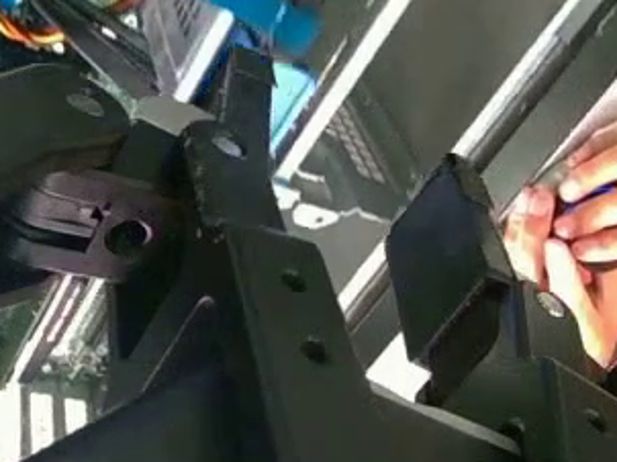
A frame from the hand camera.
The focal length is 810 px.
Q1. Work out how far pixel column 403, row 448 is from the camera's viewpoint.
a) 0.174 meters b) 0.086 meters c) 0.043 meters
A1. b

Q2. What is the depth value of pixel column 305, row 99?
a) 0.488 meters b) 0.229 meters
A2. b

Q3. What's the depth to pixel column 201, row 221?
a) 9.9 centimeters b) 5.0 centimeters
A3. a

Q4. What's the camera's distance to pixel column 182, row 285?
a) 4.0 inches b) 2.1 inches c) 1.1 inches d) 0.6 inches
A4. a

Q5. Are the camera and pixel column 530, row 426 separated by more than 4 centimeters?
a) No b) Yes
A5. b

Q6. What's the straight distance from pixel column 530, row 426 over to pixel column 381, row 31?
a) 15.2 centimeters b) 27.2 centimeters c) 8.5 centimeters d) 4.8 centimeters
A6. a

